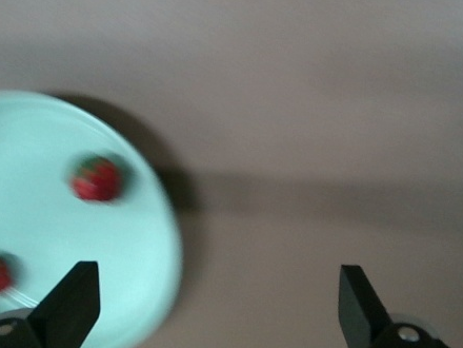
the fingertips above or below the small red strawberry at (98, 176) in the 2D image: below
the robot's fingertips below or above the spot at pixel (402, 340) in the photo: above
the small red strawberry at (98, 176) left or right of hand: left
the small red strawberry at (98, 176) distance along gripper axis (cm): 10
